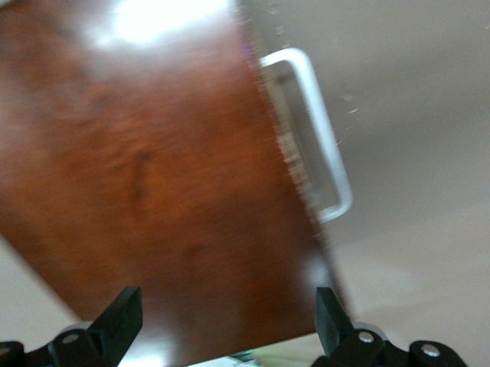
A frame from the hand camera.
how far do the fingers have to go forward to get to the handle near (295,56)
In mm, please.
233
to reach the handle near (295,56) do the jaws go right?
yes
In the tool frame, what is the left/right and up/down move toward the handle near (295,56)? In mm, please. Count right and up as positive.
(71, 209)
